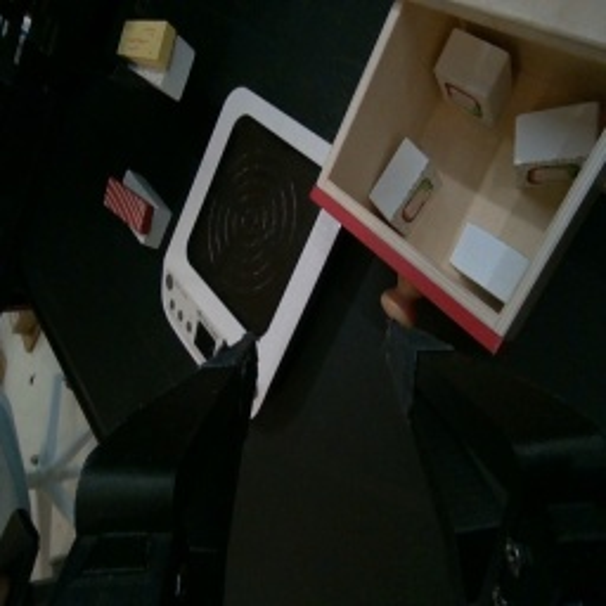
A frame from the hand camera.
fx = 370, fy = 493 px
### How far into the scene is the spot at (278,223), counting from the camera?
About 0.313 m from the camera.

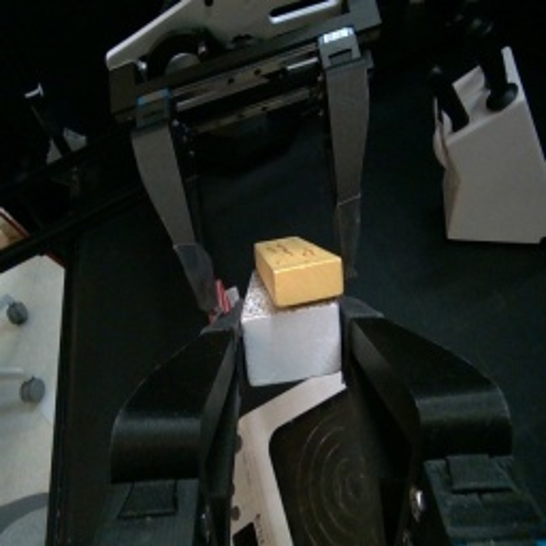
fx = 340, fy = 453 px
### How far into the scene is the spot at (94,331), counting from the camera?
About 0.453 m from the camera.

